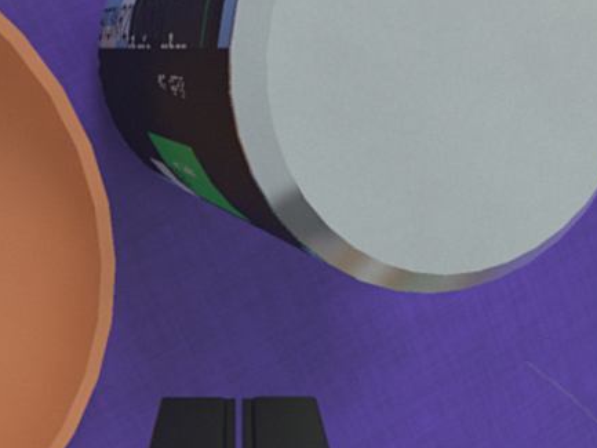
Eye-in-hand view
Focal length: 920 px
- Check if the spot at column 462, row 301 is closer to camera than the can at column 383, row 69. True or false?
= False
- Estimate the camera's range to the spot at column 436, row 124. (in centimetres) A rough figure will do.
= 14
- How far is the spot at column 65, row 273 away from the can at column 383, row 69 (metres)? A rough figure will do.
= 0.10
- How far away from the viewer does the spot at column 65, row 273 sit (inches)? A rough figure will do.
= 8
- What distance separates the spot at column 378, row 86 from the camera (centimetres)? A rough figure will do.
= 14
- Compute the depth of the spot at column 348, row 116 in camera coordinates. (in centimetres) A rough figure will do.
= 14
